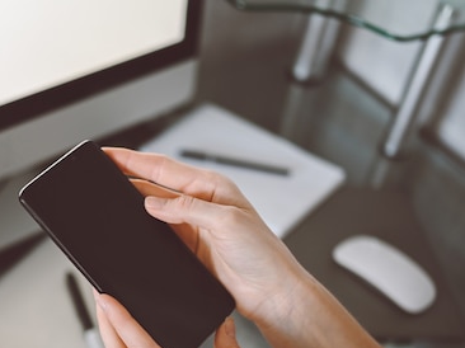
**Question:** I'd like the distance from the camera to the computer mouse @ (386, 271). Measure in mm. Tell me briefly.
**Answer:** From the viewpoint of this photo, the computer mouse @ (386, 271) is 943 mm away.

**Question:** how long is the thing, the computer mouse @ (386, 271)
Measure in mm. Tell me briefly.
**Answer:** The estimate for the length of the computer mouse @ (386, 271) is 102 mm.

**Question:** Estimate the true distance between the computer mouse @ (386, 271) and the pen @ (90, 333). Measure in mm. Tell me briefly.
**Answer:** A string stretched from the computer mouse @ (386, 271) to the pen @ (90, 333) would measure 285 mm.

